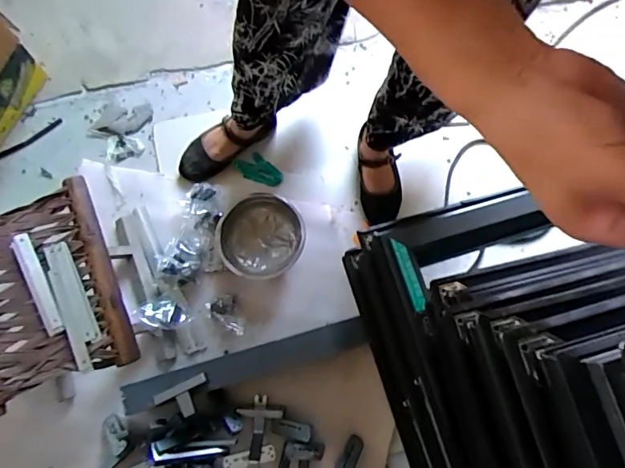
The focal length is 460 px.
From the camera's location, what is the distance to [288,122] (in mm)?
1123

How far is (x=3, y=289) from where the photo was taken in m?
0.71

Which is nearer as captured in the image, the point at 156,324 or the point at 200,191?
the point at 156,324

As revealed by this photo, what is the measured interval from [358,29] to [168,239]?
2.354ft

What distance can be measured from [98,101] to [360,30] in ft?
2.20

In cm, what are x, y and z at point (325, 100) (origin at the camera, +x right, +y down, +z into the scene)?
(3.2, -33.1, 115.1)

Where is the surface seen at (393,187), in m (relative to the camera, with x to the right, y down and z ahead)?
(0.187, -0.109, 1.073)

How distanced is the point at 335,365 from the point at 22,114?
2.872ft

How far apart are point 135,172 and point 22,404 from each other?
20.23 inches

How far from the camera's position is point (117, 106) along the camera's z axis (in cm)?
109.0

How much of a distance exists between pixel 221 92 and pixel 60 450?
84.9 cm

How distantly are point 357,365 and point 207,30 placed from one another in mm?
887

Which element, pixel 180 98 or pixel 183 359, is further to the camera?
pixel 180 98

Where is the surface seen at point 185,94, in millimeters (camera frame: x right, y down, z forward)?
(-304, -334, 1114)

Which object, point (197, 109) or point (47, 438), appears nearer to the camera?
point (47, 438)

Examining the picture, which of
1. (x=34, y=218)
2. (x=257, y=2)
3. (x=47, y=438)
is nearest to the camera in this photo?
(x=257, y=2)

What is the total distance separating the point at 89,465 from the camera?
904 mm

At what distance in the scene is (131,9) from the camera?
113.1 centimetres

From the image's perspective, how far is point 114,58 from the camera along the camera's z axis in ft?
3.66

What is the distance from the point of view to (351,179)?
110.5 cm

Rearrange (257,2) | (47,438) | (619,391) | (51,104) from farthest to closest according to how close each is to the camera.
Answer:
(51,104) → (47,438) → (257,2) → (619,391)

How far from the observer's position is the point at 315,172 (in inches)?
43.57

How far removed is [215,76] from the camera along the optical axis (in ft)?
3.73
